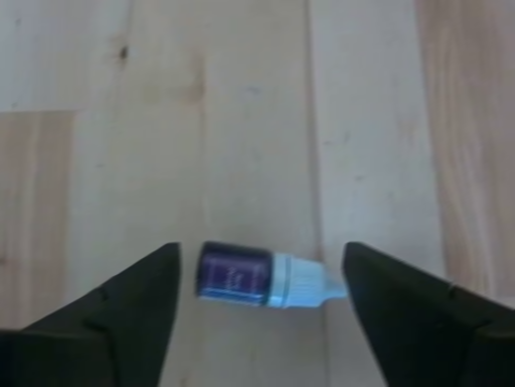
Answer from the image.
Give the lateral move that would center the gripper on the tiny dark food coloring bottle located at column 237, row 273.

left by 8 mm

